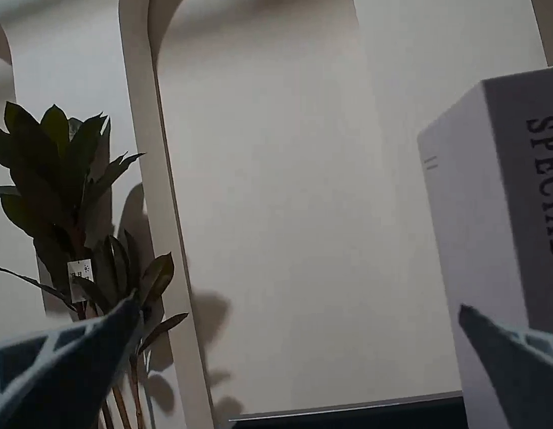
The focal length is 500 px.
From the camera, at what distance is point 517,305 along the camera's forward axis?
18.9 centimetres

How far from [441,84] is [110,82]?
1.097 meters

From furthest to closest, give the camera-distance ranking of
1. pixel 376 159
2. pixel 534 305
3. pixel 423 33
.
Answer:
pixel 376 159
pixel 423 33
pixel 534 305

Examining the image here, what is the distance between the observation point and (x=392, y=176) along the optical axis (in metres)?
1.413

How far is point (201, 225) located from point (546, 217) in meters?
1.671

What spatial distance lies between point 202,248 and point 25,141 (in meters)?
0.705

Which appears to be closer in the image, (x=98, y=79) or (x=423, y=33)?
(x=423, y=33)

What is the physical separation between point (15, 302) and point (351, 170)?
4.963ft

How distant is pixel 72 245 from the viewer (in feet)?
5.177

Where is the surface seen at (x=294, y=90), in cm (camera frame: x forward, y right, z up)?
(168.2, 5.8, 42.6)

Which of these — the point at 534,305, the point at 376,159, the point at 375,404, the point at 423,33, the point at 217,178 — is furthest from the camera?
the point at 217,178

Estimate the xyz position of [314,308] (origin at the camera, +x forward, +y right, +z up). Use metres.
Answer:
(1.695, 0.126, -0.328)

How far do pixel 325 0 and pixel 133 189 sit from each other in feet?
3.024

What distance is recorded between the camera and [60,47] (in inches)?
68.08

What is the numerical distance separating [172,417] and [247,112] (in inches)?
42.24

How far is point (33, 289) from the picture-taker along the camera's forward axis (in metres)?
2.028

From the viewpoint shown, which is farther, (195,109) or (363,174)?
(195,109)

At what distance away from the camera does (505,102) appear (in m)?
0.185

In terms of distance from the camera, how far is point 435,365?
1391 mm

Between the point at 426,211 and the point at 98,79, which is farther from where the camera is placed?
the point at 98,79

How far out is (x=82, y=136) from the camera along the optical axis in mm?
1434

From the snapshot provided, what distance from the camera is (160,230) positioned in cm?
170.6

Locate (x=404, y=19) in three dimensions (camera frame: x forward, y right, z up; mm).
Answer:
(1387, 375, 570)
